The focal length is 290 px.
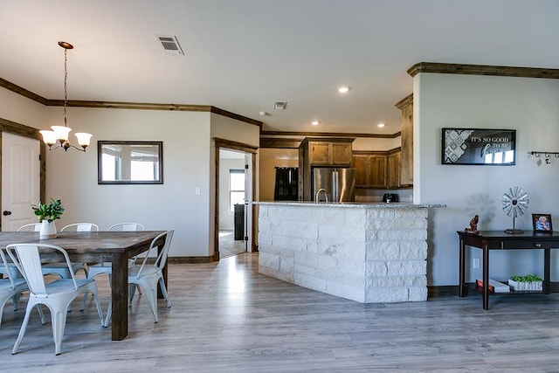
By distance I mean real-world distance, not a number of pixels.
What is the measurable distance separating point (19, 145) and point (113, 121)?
1.27 metres

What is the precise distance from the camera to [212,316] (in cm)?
279

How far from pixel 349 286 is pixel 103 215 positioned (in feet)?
13.1

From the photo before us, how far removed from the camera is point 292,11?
2365 mm

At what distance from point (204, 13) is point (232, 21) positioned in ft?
0.78

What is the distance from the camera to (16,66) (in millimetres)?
3439

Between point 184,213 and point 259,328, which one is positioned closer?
point 259,328

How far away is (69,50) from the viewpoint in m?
3.03

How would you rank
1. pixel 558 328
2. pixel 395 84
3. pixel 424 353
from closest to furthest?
pixel 424 353 → pixel 558 328 → pixel 395 84

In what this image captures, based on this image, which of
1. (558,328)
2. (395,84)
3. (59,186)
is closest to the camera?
(558,328)

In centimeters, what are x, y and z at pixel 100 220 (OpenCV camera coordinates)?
(-292, 55, 472)

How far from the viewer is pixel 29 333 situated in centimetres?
246

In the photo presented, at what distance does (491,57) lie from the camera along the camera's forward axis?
10.4ft

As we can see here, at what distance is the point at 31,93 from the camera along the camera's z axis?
170 inches

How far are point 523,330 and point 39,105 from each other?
22.0ft

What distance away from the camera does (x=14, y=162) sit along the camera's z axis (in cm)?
408

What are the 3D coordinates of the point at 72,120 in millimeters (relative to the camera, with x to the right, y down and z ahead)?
(-3338, -1059, 4695)

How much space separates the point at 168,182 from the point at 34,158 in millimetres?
1964

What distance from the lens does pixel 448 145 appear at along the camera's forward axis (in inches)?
132

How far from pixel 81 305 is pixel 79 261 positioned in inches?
38.9

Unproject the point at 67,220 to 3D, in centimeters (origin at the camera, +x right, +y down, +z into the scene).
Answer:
(-341, 55, 467)

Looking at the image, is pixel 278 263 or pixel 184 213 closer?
pixel 278 263

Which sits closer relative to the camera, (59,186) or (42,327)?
(42,327)
